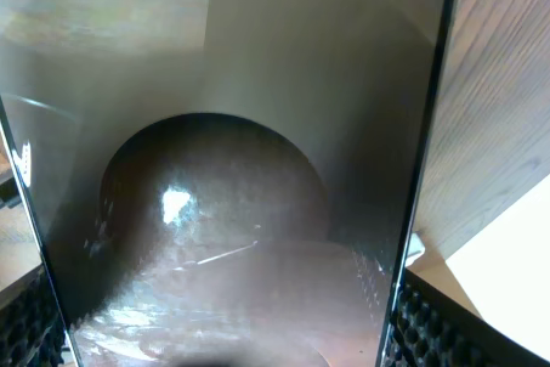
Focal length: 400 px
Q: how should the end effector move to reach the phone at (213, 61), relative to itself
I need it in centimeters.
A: left: 0.3; up: 5.5; back: 0.0
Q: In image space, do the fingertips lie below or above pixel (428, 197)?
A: below
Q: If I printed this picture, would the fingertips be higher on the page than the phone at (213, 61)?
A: no
